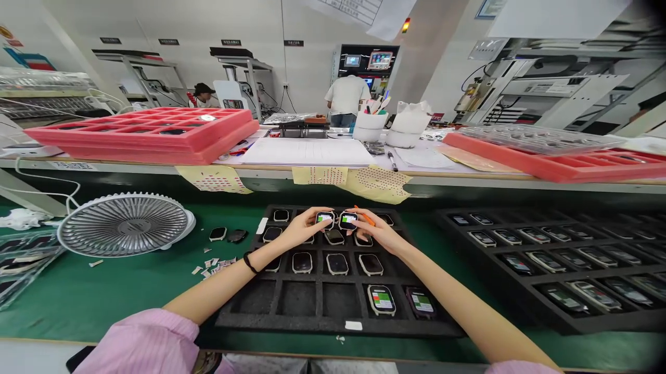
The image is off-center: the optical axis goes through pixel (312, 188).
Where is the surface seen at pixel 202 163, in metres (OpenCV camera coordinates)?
(-0.227, -0.069, 0.343)

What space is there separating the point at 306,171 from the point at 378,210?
0.263m

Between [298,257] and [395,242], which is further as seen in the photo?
[298,257]

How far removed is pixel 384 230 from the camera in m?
0.315

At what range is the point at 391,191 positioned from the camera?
40.8 cm

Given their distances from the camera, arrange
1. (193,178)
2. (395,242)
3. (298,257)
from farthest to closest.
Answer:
(193,178)
(298,257)
(395,242)

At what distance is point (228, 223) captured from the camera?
1.646 ft

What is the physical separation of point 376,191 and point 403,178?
0.231ft

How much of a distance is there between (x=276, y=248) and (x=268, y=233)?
100 mm

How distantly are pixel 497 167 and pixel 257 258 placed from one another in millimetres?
573

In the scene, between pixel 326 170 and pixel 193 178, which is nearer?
pixel 326 170

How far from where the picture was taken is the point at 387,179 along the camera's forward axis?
38.4 centimetres

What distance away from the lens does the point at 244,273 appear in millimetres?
266

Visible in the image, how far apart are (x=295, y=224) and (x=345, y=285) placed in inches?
6.67

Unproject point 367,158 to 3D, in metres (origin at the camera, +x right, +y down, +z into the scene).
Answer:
(0.132, -0.095, 0.394)

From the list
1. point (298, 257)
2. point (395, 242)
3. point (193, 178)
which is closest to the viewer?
point (395, 242)

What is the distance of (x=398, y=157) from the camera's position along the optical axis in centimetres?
42.1

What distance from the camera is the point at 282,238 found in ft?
0.988

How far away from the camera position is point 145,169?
0.402 m

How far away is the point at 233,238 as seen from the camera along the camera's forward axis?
44.5cm

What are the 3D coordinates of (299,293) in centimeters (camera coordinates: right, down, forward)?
(-2.1, 24.3, 28.8)

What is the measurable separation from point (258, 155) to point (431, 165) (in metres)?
0.407
